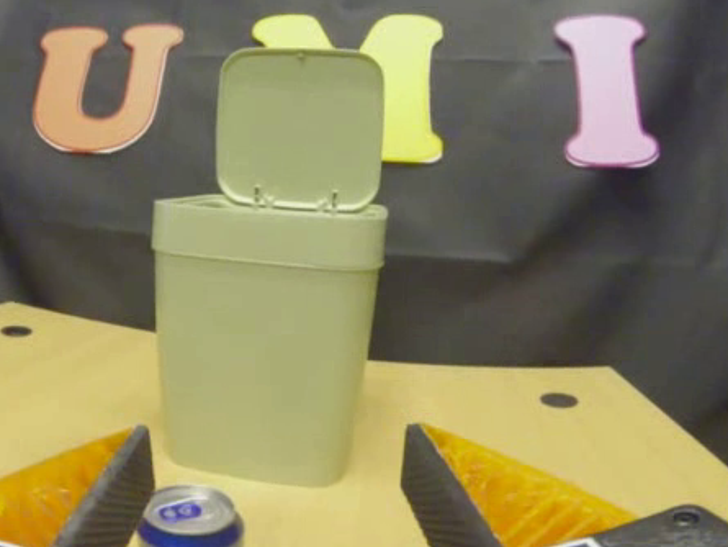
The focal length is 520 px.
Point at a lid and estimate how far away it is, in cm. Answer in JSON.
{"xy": [300, 102], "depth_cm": 58.3}
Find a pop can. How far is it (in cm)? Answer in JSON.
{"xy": [190, 531], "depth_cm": 22.3}
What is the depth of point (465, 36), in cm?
82.6
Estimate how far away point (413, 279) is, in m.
0.828
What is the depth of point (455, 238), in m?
0.812
